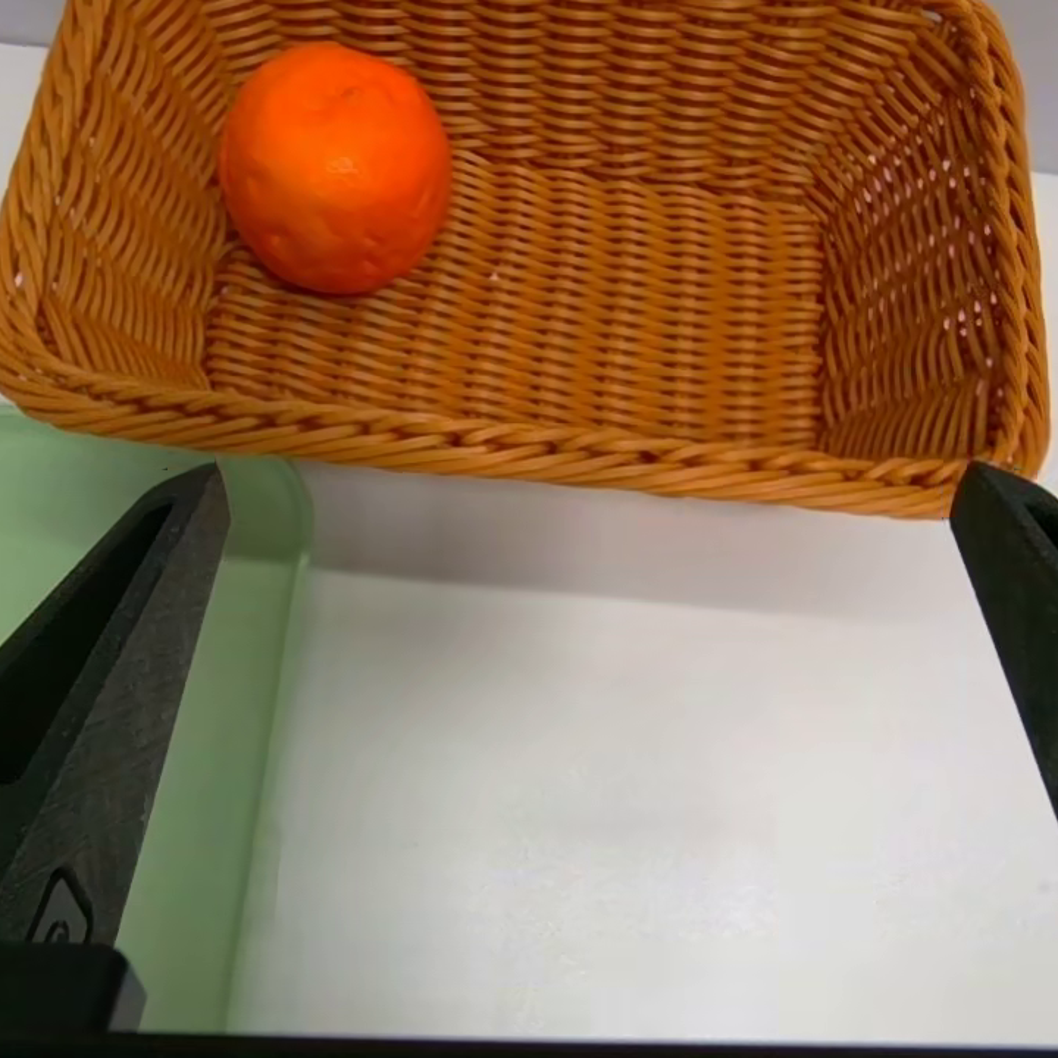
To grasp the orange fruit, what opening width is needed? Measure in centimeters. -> 7.1 centimetres.
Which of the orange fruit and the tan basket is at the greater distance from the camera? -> The tan basket.
